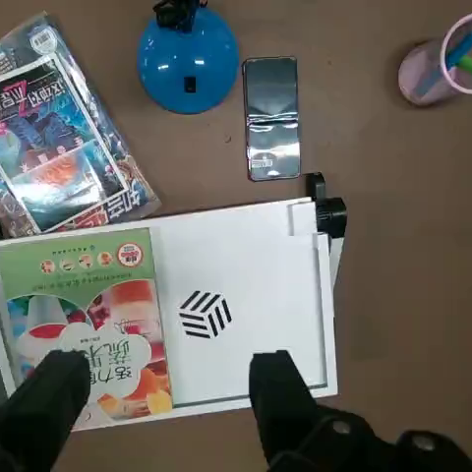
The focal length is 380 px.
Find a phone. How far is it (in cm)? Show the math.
Location: (271, 92)
Endpoints: (269, 58), (274, 179)
Size in pixels = sqrt((274 - 269)^2 + (179 - 58)^2) = 121 px
Real size ≈ 16.6 cm
Distance = focal length * real size / size in pixels = 380 * 16.6 / 121 = 52.1 cm
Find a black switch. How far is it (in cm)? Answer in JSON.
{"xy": [188, 81], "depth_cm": 49.6}
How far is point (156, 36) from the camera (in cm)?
50.8
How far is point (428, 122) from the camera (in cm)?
54.8
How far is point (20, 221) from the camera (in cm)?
55.4
